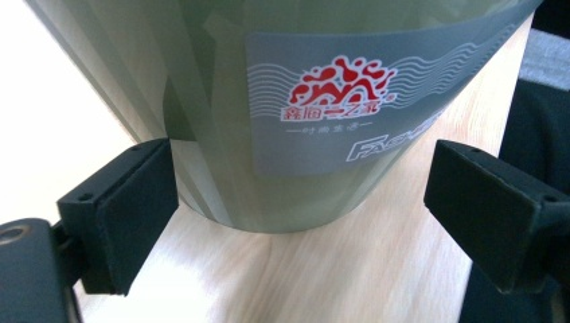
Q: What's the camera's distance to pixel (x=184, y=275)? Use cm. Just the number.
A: 14.8
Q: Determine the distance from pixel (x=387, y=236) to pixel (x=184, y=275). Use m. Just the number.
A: 0.111
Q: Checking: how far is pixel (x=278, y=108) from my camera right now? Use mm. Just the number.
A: 77
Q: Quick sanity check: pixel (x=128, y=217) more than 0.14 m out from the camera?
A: No.
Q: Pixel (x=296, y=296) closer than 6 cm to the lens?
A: No.
